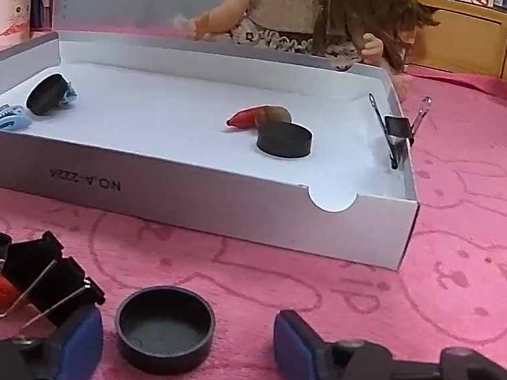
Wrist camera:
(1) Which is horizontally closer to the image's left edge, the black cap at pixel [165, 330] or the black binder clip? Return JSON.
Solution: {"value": "the black binder clip"}
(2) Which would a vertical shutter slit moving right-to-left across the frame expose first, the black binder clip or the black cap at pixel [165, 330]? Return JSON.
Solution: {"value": "the black cap"}
